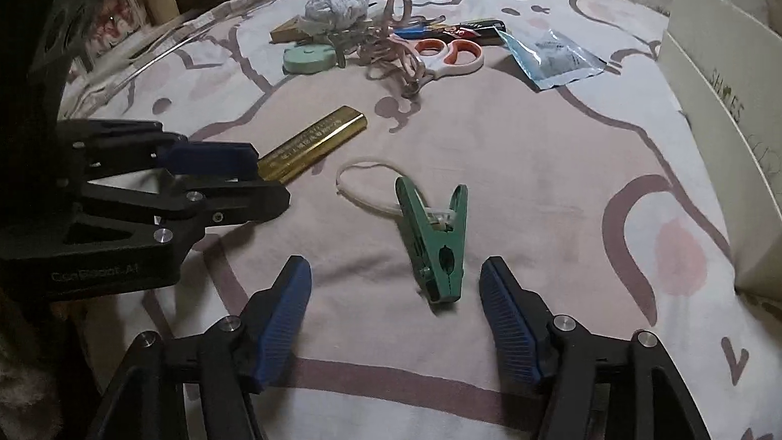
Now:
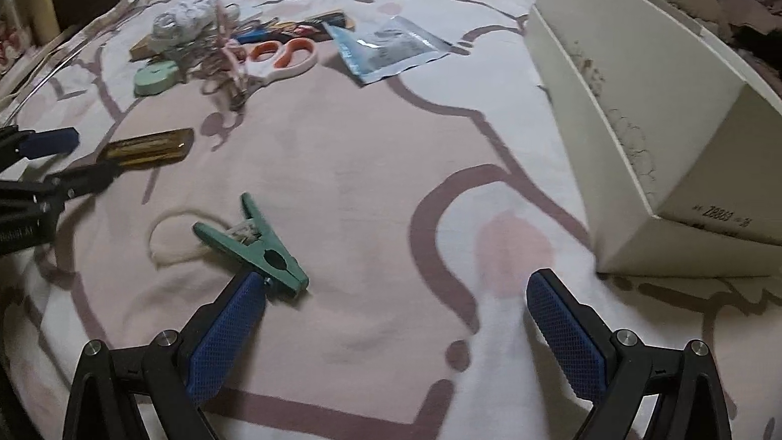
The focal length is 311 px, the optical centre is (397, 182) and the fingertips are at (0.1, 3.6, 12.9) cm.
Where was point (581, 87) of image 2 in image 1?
[723, 112]
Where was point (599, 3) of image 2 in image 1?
[735, 34]
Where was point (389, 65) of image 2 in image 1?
[557, 75]
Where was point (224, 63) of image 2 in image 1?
[390, 52]
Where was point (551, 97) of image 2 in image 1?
[690, 123]
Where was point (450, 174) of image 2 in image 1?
[632, 179]
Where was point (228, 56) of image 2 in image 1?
[401, 44]
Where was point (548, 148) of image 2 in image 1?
[695, 168]
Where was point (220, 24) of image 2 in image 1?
[386, 14]
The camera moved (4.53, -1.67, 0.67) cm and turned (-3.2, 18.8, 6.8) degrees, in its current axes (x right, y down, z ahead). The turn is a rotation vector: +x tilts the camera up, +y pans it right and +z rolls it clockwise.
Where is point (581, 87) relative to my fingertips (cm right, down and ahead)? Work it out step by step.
In image 1: (723, 112)
Lens distortion: too large to triangulate
Depth by eye ≈ 16.9 cm
Right of the camera ≈ 11.9 cm
Down from the camera ≈ -6.2 cm
From the fingertips = (right, down, depth) − fingertips = (11.9, -6.2, 16.9) − (0.1, 3.6, 12.9) = (11.8, -9.8, 4.0) cm
Between the fingers? no
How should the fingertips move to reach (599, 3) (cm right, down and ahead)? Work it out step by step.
In image 1: (735, 34)
Lens distortion: too large to triangulate
Depth by eye ≈ 14.5 cm
Right of the camera ≈ 13.2 cm
Down from the camera ≈ -11.7 cm
From the fingertips = (right, down, depth) − fingertips = (13.2, -11.7, 14.5) − (0.1, 3.6, 12.9) = (13.1, -15.3, 1.6) cm
Between the fingers? no
